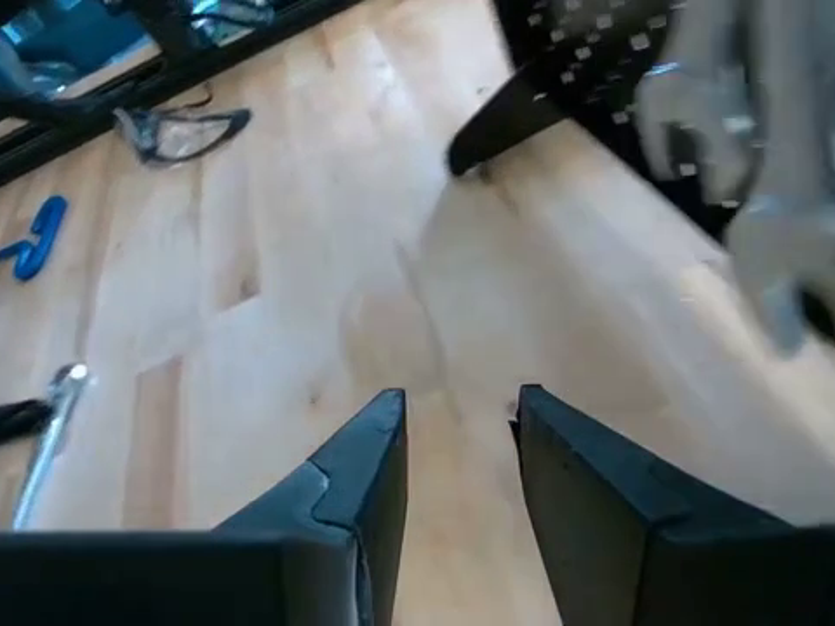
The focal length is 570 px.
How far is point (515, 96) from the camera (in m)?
0.319
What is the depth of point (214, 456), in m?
0.283
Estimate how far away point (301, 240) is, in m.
0.360
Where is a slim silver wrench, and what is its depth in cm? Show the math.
Location: (72, 376)
Endpoints: (12, 521), (76, 364)
Size in pixels = √((76 - 12)² + (521 - 364)²) = 170 px
Physical size ≈ 9.5 cm
Distance = focal length × physical size / size in pixels = 570 × 9.5 / 170 = 31.9 cm
